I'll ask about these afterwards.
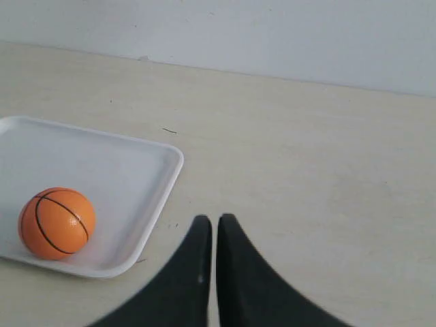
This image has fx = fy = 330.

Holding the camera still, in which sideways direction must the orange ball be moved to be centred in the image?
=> right
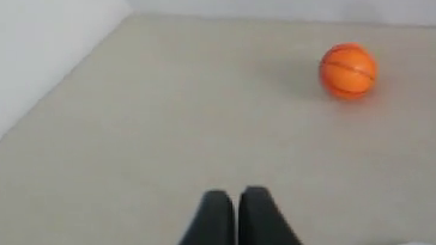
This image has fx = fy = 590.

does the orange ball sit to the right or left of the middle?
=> right
